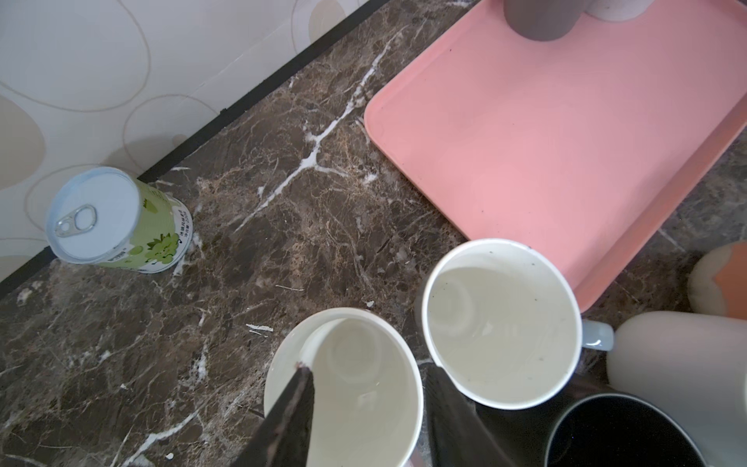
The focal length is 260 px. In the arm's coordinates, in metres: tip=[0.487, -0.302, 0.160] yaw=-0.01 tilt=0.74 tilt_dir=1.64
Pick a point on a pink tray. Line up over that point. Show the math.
Pink tray: at (556, 141)
Where the gripper would land: (379, 341)
Offset right in the picture ≈ 0.180 m
Offset up in the picture ≈ 0.176 m
Picture right, in the arm's axes = (cos(yaw), sin(yaw)) = (cos(-0.01), sin(-0.01)) = (1.000, -0.010)
Picture up, in the arm's axes = (-sin(yaw), cos(yaw)) = (0.010, 1.000)
Move = offset right × picture right + offset up × picture up = 0.180 × (1.000, -0.010) + 0.176 × (0.010, 1.000) = (0.182, 0.174) m
New position = tip + move = (0.487, -0.302) + (0.182, 0.174) = (0.669, -0.128) m
Distance to move = √(0.182² + 0.174²) = 0.252 m
Lined up before moving (within 0.02 m)? 0.252 ≥ 0.02, so no
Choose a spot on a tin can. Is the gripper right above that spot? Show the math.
Tin can: at (115, 222)
Where the gripper would land: (379, 341)
Offset right in the picture ≈ -0.205 m
Offset up in the picture ≈ 0.087 m
Picture right, in the arm's axes = (cos(yaw), sin(yaw)) = (cos(-0.01), sin(-0.01)) = (1.000, -0.010)
Picture up, in the arm's axes = (-sin(yaw), cos(yaw)) = (0.010, 1.000)
Move = offset right × picture right + offset up × picture up = -0.205 × (1.000, -0.010) + 0.087 × (0.010, 1.000) = (-0.204, 0.089) m
New position = tip + move = (0.487, -0.302) + (-0.204, 0.089) = (0.283, -0.213) m
Distance to move = √((-0.204)² + 0.089²) = 0.223 m
Lined up (within 0.02 m)? 0.223 ≥ 0.02, so no
